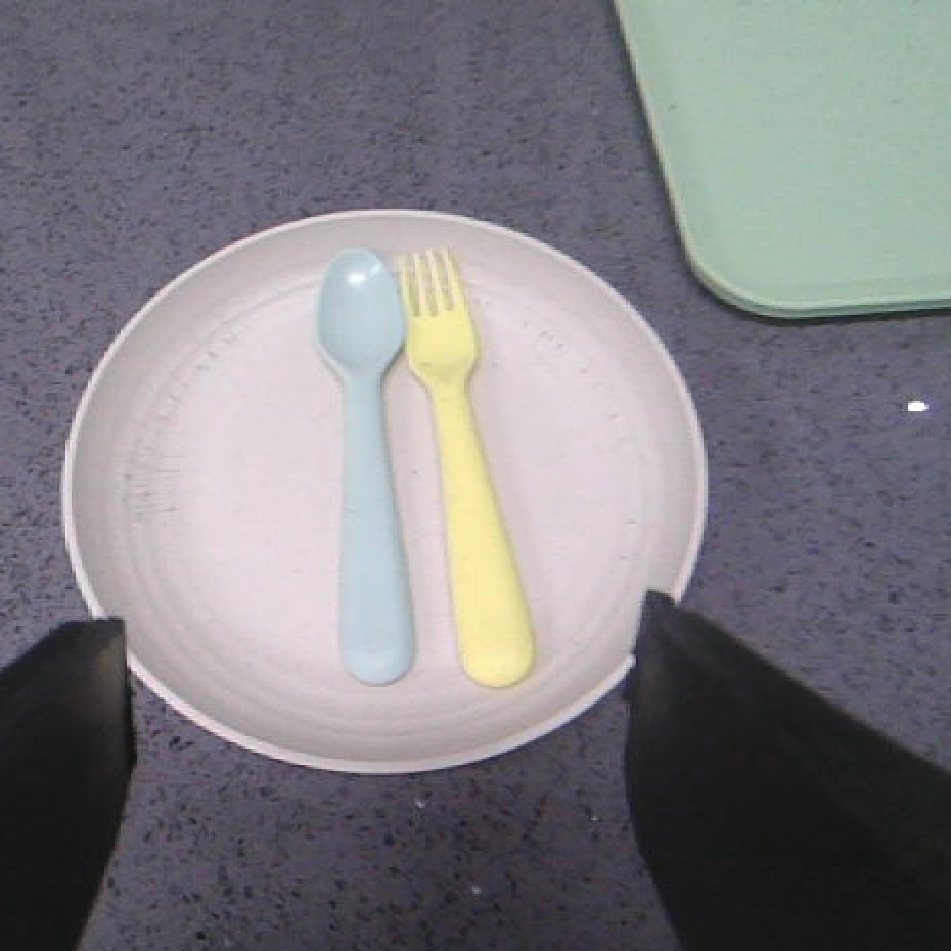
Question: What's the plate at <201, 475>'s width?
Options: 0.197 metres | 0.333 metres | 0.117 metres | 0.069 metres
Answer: 0.197 metres

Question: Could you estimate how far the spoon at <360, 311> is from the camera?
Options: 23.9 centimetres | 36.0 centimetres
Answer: 36.0 centimetres

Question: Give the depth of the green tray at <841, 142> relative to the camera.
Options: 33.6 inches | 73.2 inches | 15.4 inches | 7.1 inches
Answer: 15.4 inches

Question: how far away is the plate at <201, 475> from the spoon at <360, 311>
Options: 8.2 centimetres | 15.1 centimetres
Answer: 8.2 centimetres

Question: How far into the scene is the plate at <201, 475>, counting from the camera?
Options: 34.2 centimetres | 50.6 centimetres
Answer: 34.2 centimetres

